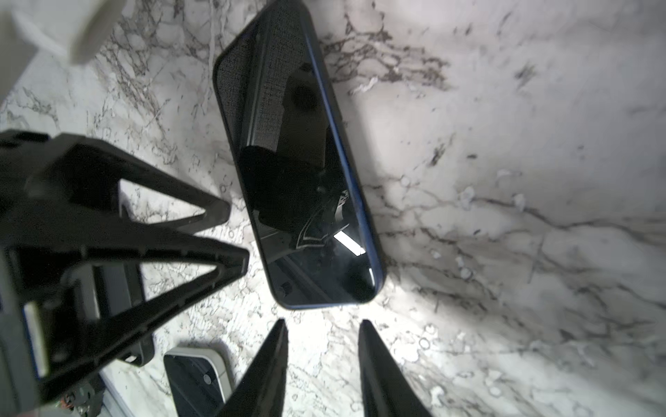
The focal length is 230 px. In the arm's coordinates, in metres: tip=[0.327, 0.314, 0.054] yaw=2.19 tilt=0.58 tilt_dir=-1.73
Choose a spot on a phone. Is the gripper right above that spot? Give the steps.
Phone: at (317, 242)
Spot straight below the gripper: (343, 302)
Gap right in the picture ≈ -0.013 m
Gap up in the picture ≈ 0.028 m
Picture right, in the arm's axes = (cos(yaw), sin(yaw)) = (cos(2.19), sin(2.19)) = (-0.580, 0.814)
Picture up, in the arm's axes = (-sin(yaw), cos(yaw)) = (-0.814, -0.580)
Move = gap right * picture right + gap up * picture up = -0.013 * (-0.580, 0.814) + 0.028 * (-0.814, -0.580) = (-0.015, -0.027) m
New position = tip + move = (0.327, 0.314) + (-0.015, -0.027) = (0.312, 0.287) m
Length of the move = sqrt((-0.015)^2 + (-0.027)^2) = 0.031 m
Lined up (within 0.02 m)? 0.031 >= 0.02, so no
